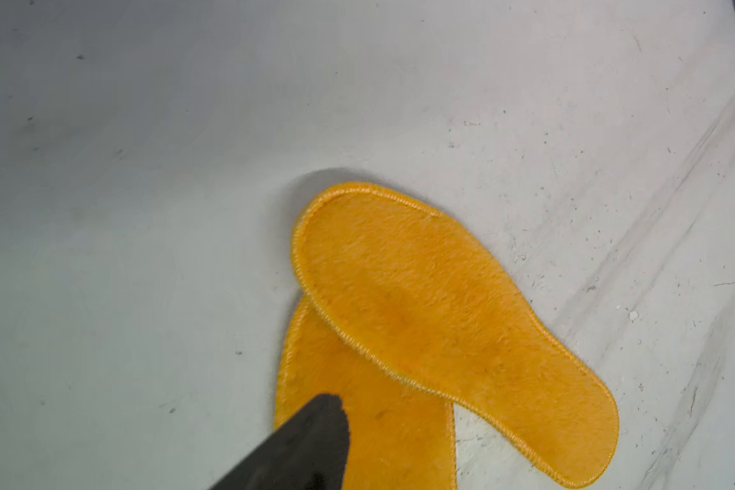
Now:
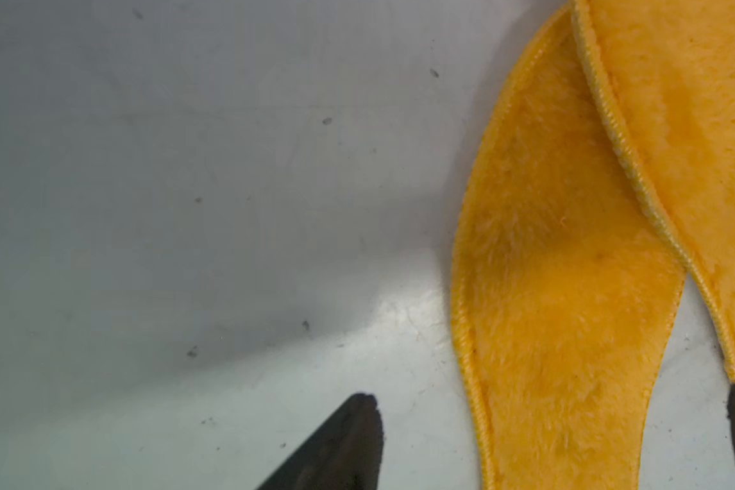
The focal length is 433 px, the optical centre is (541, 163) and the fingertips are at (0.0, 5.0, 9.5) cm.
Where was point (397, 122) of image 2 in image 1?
[220, 391]
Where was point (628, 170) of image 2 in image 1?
[372, 360]
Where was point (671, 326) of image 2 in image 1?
[454, 436]
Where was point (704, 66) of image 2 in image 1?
[409, 280]
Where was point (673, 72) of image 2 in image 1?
[385, 296]
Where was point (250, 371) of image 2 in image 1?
out of view
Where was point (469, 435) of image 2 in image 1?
out of view
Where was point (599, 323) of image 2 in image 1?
[396, 457]
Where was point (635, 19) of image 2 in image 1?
[348, 282]
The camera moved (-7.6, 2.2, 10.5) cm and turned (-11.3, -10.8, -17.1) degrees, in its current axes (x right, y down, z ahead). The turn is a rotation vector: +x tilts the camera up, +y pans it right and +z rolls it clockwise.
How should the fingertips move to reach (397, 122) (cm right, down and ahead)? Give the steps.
In image 1: (220, 391)
Lens distortion: small
With the camera's turn undone = (220, 391) rotated by (11.3, 10.8, 17.1) degrees = (314, 199)
Shift in x = 314 − 397 = -83 px
Pixels from centre = 314 − 541 = -227 px
Depth = (focal length × move right − pixels from centre × move ahead) ÷ shift = (433 × (-7.6) − (-227) × 10.5) ÷ (-83) = (-3290.8 − (-2383.5)) ÷ (-83) = -907.3 ÷ (-83) = 10.9 cm
Right of the camera = (x − centre x) × depth ÷ focal length = (397 − 541) × 10.9 ÷ 433 = -3.6 cm
Down from the camera = (y − centre y) × depth ÷ focal length = (122 − 163) × 10.9 ÷ 433 = -1.0 cm
From the fingertips = (right, down, depth) − fingertips = (-3.6, -1.0, 10.9) − (0.0, 5.0, 9.5) = (-3.6, -6.0, 1.4) cm
Would the fingertips close on that exact spot? no
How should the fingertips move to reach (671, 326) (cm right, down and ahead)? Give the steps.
In image 1: (454, 436)
Lens distortion: small
With the camera's turn undone = (454, 436) rotated by (11.3, 10.8, 17.1) degrees = (485, 302)
Shift in x = 485 − 671 = -186 px
Pixels from centre = 485 − 541 = -56 px
Depth = (focal length × move right − pixels from centre × move ahead) ÷ shift = (433 × (-7.6) − (-56) × 10.5) ÷ (-186) = (-3290.8 − (-588)) ÷ (-186) = -2702.8 ÷ (-186) = 14.5 cm
Right of the camera ≈ 4.3 cm
Down from the camera ≈ 5.1 cm
From the fingertips = (right, down, depth) − fingertips = (4.3, 5.1, 14.5) − (0.0, 5.0, 9.5) = (4.3, 0.1, 5.0) cm
Would the fingertips close on that exact spot? no
